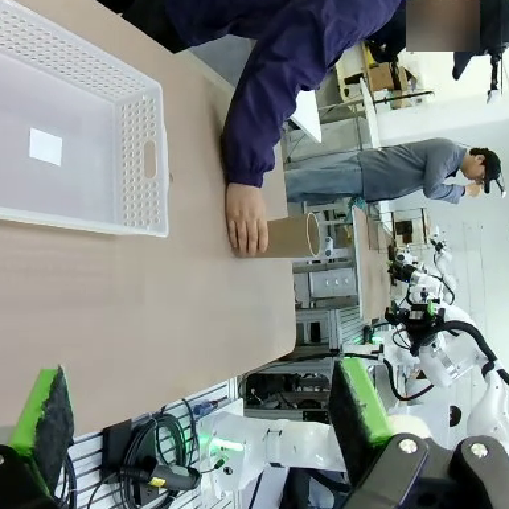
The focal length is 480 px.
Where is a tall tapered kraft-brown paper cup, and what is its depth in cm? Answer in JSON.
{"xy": [295, 234], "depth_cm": 89.2}
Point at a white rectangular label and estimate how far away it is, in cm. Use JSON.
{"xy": [45, 147], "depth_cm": 53.6}
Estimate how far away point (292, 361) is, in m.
2.32
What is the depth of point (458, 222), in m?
4.35
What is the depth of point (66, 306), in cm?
53.7
